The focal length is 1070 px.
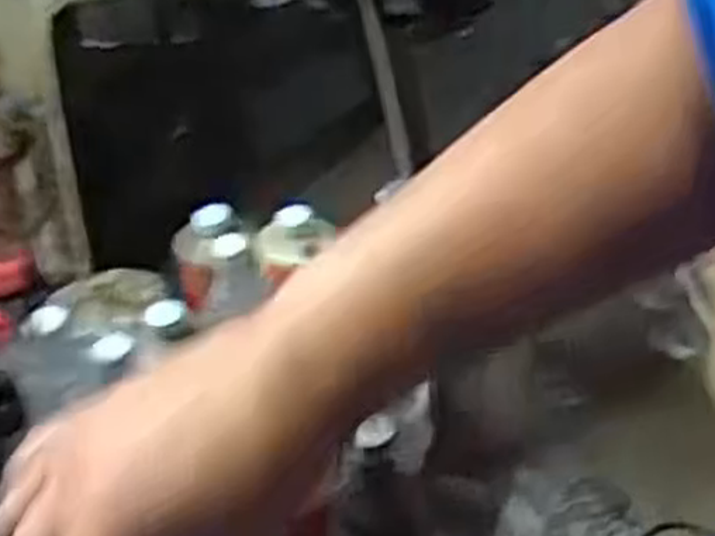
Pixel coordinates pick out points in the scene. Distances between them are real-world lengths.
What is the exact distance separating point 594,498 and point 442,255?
0.642 metres

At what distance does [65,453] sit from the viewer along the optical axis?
0.386 m

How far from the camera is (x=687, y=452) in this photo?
961 mm

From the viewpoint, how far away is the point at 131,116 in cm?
132.2

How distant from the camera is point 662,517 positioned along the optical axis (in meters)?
0.938

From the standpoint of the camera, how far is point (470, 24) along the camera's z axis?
167.7 centimetres

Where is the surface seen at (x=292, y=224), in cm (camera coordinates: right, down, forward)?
(-5.9, -4.2, 102.4)

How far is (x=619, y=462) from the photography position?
0.960 metres

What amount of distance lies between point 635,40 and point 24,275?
94.0cm

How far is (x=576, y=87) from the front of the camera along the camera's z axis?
347 mm

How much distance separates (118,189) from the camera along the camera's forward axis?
1.373 m

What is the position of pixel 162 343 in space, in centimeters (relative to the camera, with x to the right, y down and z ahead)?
(-15.7, 6.1, 92.4)

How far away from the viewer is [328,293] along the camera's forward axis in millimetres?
376

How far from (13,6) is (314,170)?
52.4 cm

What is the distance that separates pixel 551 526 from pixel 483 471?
0.301ft

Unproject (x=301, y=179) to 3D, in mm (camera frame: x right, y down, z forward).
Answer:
(-71, -118, 1434)

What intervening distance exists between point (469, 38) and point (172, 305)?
0.921 m
